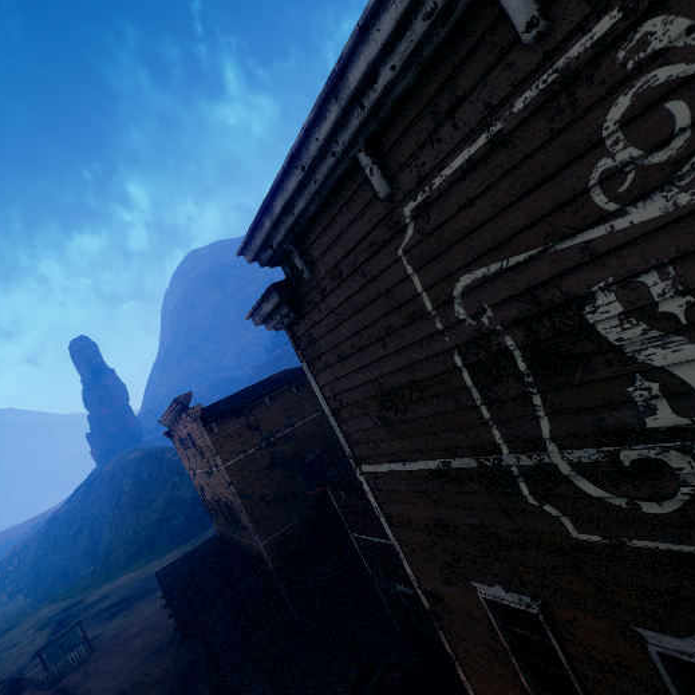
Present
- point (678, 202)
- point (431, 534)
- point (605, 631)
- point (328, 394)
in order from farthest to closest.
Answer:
1. point (328, 394)
2. point (431, 534)
3. point (605, 631)
4. point (678, 202)

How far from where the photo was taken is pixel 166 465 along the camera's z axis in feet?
207

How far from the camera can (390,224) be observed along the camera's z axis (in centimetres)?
444

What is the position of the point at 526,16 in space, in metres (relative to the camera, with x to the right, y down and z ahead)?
(1.10, -2.05, 2.84)

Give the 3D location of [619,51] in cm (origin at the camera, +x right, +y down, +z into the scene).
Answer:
(154, -168, 264)

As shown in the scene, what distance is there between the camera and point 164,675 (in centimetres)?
2211

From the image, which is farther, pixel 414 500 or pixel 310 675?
pixel 310 675

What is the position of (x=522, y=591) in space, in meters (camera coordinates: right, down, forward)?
(1.98, 2.79, 4.95)

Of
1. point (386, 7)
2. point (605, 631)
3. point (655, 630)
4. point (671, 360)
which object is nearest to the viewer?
point (671, 360)

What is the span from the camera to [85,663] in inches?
1131

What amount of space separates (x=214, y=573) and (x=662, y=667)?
22.1m

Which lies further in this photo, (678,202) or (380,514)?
(380,514)

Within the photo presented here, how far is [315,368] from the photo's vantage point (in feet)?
22.2

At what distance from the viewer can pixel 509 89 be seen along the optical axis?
10.3 feet

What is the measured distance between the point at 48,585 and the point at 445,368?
3263 inches

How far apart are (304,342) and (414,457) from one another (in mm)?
2432

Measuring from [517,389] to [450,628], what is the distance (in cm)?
467

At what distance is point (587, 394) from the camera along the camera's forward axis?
353 centimetres

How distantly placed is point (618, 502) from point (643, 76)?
10.0 ft

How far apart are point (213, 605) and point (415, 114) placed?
66.9 ft

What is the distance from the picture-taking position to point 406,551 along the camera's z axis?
6688mm

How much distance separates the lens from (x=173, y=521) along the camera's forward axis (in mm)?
56166

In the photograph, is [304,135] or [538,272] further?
[304,135]
